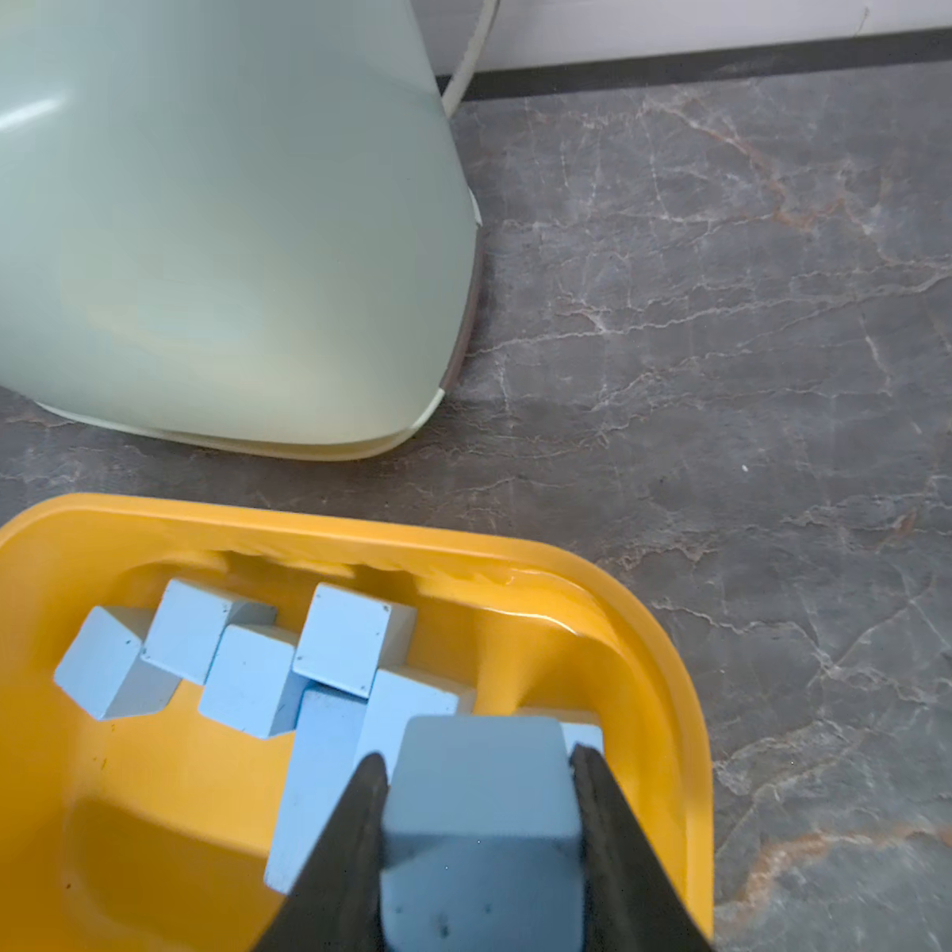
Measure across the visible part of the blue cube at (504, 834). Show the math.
Actual span ≈ 2.8 cm
Endpoints: (384, 834), (581, 834)
Apparent span = 581 − 384 = 197 px
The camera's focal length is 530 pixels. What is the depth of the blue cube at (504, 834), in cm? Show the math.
Depth = focal length × actual span / apparent span = 530 × 2.8 / 197 = 7.5 cm
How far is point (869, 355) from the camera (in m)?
0.20
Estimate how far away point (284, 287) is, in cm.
12.5
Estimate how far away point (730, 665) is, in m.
0.18
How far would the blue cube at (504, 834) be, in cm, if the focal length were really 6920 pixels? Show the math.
Depth = focal length × actual span / apparent span = 6920 × 2.8 / 197 = 98.4 cm
